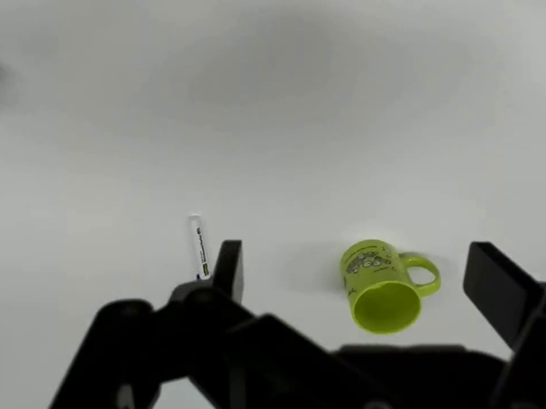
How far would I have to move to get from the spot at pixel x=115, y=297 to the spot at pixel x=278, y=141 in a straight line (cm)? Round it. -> 34 centimeters
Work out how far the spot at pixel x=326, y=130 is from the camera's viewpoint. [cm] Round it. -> 50 centimeters
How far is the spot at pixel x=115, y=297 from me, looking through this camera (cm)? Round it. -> 62 centimeters
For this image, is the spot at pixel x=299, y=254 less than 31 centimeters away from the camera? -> no
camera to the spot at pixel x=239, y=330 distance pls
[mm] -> 94 millimeters
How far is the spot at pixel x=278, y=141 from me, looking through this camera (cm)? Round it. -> 51 centimeters
